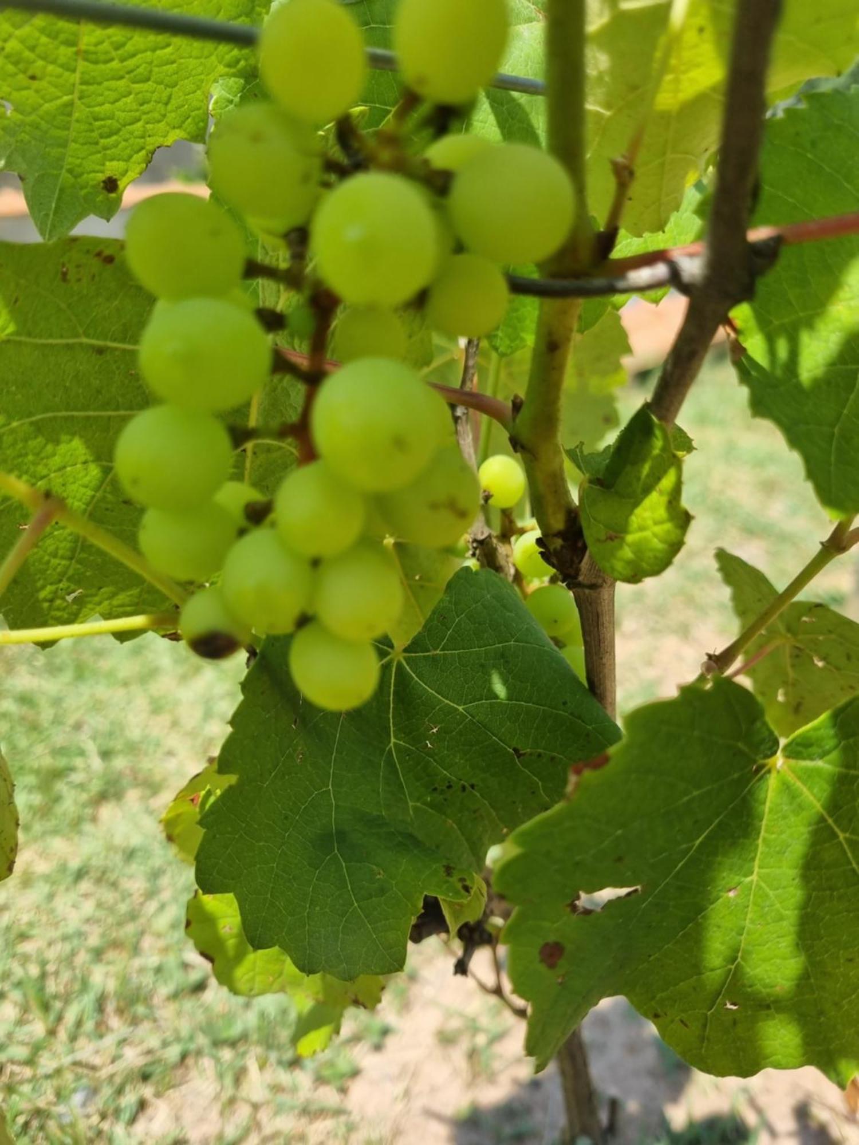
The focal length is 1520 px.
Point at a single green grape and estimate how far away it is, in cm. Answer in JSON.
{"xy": [375, 423], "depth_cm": 16.4}
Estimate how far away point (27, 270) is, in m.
0.26
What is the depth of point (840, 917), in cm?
24.6
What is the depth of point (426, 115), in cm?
18.1
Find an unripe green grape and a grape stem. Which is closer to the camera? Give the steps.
Unripe green grape: at (375, 239), depth ≈ 16.4 cm
Grape stem: at (477, 403), depth ≈ 24.3 cm
Depths: 16.4 < 24.3
Closer to the camera: unripe green grape
